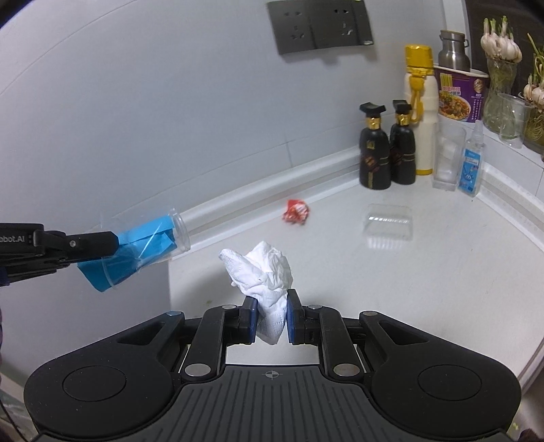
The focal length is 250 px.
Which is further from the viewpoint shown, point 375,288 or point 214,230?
point 214,230

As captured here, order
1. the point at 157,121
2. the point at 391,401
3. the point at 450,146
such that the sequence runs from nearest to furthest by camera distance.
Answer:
1. the point at 391,401
2. the point at 157,121
3. the point at 450,146

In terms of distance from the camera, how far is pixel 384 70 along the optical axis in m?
0.356

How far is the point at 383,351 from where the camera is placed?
6.2cm

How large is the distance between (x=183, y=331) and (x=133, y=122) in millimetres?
332

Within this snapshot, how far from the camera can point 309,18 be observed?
0.270 metres

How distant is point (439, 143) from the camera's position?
14.80 inches

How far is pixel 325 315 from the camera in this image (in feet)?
0.289

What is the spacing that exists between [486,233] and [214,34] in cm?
48.6

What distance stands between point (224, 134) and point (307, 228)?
189 millimetres

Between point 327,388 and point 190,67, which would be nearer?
point 327,388

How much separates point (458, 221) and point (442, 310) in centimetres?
17.1

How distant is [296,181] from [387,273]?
0.219 metres

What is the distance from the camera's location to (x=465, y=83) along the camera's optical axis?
0.293 meters

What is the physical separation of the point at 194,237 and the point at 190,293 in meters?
0.113

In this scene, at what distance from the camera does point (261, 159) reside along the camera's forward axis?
15.51 inches

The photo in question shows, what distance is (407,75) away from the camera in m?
0.328

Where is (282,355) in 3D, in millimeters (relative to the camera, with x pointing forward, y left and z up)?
(241, -8, -124)

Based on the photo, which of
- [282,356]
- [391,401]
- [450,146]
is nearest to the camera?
[391,401]

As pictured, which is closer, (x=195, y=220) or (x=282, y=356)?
(x=282, y=356)

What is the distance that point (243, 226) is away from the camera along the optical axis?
419 millimetres

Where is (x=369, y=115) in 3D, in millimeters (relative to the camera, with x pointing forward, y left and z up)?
(351, -151, 190)

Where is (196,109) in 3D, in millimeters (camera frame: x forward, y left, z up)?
(315, 111, 178)
